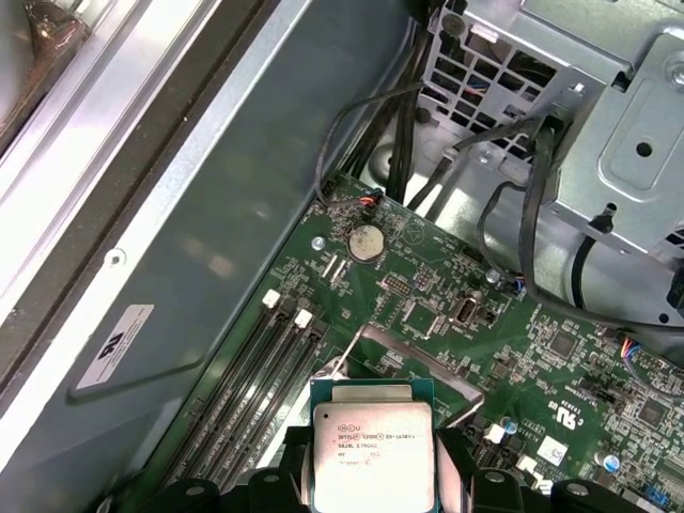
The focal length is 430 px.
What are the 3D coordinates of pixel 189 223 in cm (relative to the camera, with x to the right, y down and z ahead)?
(-4.3, -1.1, 12.0)

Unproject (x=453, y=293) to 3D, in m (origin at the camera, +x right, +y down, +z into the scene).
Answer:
(0.064, 0.017, 0.240)

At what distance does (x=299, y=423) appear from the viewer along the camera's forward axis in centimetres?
23.3

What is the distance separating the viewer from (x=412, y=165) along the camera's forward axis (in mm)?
266

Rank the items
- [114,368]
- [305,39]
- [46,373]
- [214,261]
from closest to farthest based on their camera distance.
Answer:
[46,373] < [305,39] < [114,368] < [214,261]

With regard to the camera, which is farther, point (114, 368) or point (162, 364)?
point (162, 364)

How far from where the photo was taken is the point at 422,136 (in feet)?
0.88

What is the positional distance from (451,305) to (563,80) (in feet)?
0.40

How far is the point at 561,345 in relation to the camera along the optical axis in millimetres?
234

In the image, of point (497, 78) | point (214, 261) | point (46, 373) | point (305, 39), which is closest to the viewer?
point (46, 373)

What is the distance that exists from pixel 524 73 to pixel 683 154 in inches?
2.78

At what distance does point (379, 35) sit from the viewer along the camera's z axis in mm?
197

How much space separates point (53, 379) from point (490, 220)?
231mm

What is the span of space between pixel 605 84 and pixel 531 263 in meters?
0.08

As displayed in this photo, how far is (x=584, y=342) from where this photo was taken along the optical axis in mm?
233

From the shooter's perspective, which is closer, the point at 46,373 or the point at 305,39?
the point at 46,373

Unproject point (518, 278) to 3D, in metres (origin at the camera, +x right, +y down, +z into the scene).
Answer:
(0.098, 0.009, 0.232)

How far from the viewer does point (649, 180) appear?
0.16m

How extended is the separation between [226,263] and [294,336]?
0.251ft

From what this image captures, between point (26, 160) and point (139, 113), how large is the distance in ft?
0.27

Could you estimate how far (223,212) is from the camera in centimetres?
13.9

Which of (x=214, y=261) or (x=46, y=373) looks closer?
(x=46, y=373)

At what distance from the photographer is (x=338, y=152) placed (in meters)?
0.24
